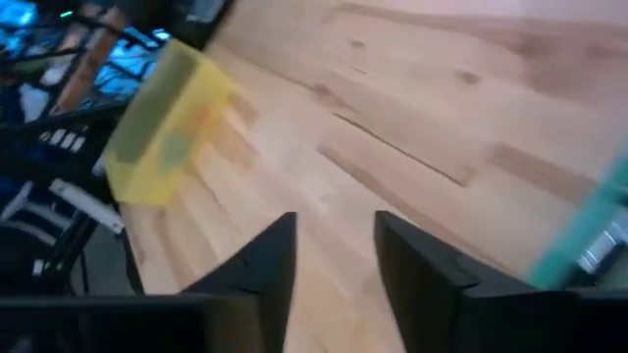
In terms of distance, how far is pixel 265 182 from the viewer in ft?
1.263

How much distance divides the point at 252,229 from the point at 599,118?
322 mm

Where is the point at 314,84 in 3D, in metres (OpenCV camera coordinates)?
(0.003, -0.110, 0.390)

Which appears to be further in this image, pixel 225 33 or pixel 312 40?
pixel 225 33

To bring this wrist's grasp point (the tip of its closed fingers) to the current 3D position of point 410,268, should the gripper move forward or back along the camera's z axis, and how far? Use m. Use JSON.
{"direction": "back", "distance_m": 0.025}

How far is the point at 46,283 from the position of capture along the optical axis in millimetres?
663

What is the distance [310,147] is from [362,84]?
0.289 ft

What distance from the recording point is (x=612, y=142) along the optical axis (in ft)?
0.650

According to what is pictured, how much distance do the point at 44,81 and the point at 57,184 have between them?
126.4 centimetres

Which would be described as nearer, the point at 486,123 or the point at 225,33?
the point at 486,123

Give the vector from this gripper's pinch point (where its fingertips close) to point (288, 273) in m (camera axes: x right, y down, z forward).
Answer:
(-0.017, 0.008, -0.023)

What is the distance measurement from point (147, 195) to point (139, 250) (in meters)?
0.097

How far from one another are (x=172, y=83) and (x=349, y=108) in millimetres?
416

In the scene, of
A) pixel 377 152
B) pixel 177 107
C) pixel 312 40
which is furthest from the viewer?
pixel 177 107

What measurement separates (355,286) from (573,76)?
0.743 ft

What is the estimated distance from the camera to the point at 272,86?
0.445 meters

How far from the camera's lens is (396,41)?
1.095 ft

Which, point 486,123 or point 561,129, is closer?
point 561,129

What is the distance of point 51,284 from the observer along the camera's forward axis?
0.670 m

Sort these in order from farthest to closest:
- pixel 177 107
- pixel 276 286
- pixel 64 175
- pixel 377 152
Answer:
pixel 64 175 > pixel 177 107 > pixel 377 152 > pixel 276 286

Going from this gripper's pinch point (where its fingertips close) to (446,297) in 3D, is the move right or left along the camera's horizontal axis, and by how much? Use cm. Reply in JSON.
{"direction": "right", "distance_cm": 1.8}

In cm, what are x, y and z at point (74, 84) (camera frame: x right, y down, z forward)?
(-103.0, -39.0, 136.7)

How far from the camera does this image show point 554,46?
23.7 centimetres

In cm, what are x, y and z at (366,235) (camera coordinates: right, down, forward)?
(4.8, 5.4, 28.1)

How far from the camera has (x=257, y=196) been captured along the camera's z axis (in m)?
0.386

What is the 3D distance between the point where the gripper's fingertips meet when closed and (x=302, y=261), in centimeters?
21.6

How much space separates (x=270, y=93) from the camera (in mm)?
441
